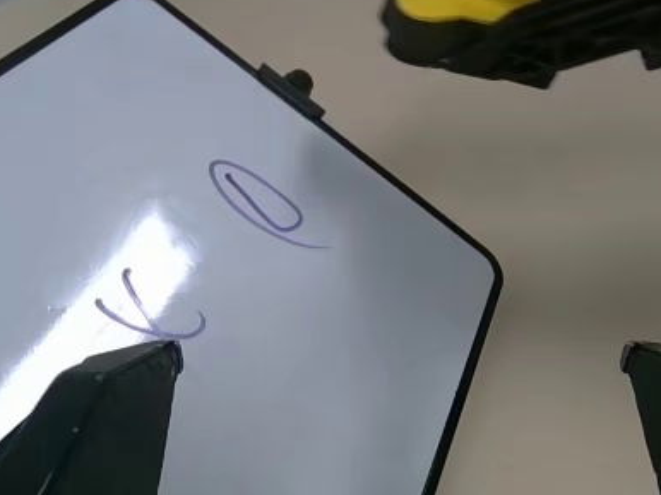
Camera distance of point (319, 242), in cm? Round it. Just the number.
26

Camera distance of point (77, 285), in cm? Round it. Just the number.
20

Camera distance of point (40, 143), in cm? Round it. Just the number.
23

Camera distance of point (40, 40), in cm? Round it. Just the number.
25

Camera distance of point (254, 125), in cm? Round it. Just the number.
28

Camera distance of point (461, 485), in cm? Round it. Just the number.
23

